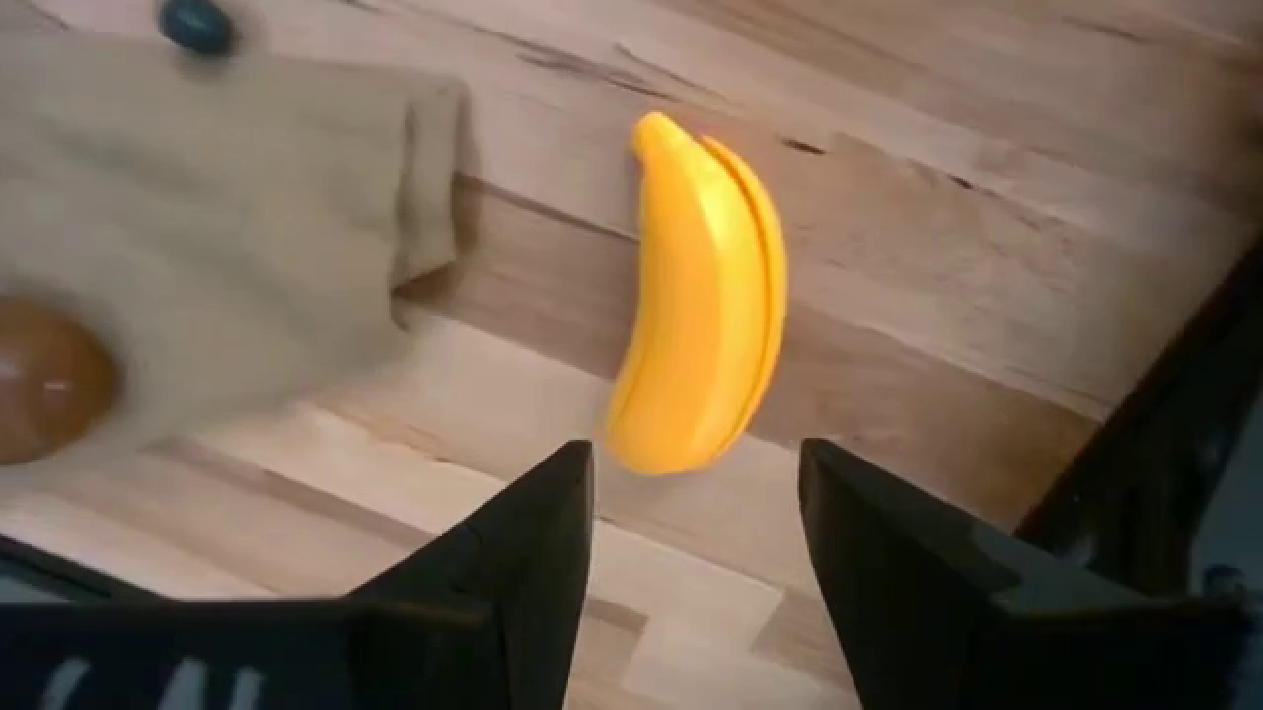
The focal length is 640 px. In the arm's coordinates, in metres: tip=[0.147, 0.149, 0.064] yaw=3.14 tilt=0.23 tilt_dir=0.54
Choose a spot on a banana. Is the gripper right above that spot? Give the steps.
Banana: pixel (695, 373)
Going straight down, the gripper lands at: (730, 352)
Error right in the image ~ -0.008 m
Error up in the image ~ -0.007 m
Image right, in the arm's axes = (cos(yaw), sin(yaw)) = (cos(3.14), sin(3.14)) = (-1.000, 0.002)
Image up, in the arm's axes = (-sin(yaw), cos(yaw)) = (-0.002, -1.000)
Move = error right * image right + error up * image up = -0.008 * (-1.000, 0.002) + (-0.007) * (-0.002, -1.000) = (0.008, 0.007) m
Goal = tip + move = (0.147, 0.149) + (0.008, 0.007) = (0.155, 0.156) m
Length of the move = sqrt(0.008**2 + 0.007**2) = 0.011 m
Lined up (within 0.02 m)? 0.011 < 0.02, so yes
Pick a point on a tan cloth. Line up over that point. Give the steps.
Tan cloth: pixel (225, 206)
Going straight down, the gripper lands at: (730, 352)
Error right in the image ~ -0.138 m
Error up in the image ~ 0.024 m
Image right, in the arm's axes = (cos(yaw), sin(yaw)) = (cos(3.14), sin(3.14)) = (-1.000, 0.002)
Image up, in the arm's axes = (-sin(yaw), cos(yaw)) = (-0.002, -1.000)
Move = error right * image right + error up * image up = -0.138 * (-1.000, 0.002) + 0.024 * (-0.002, -1.000) = (0.138, -0.024) m
Goal = tip + move = (0.147, 0.149) + (0.138, -0.024) = (0.285, 0.125) m
Length of the move = sqrt(0.138**2 + (-0.024)**2) = 0.140 m
Lined up before the move (within 0.02 m)? 0.140 >= 0.02, so no
